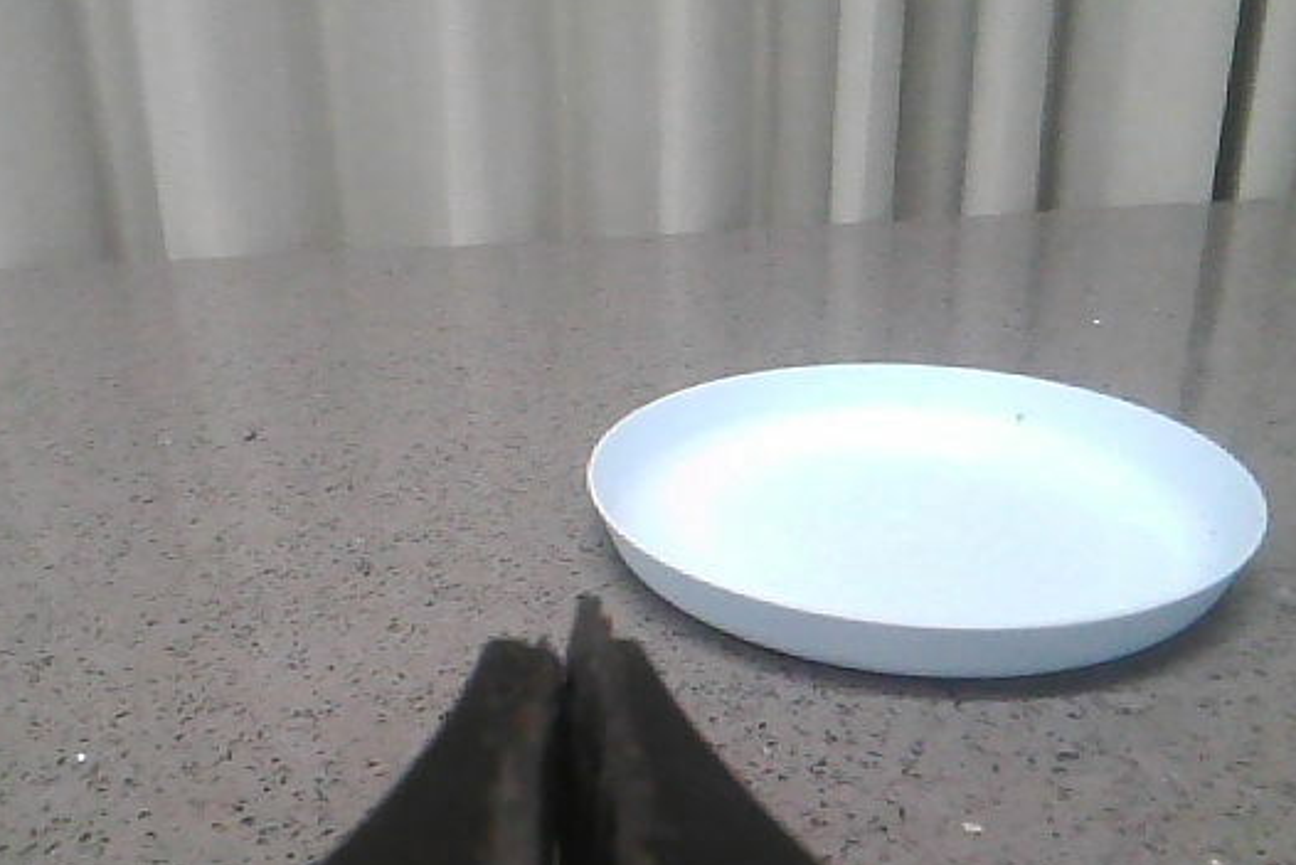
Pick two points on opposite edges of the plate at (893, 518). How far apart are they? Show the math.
Physical size ≈ 17.1 cm
Opposite edges: (593, 498), (1259, 542)
Size in the image = √((1259 - 593)² + (542 - 498)²) = 667 px
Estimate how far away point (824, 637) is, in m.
0.282
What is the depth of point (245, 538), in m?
0.372
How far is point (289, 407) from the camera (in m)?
0.483
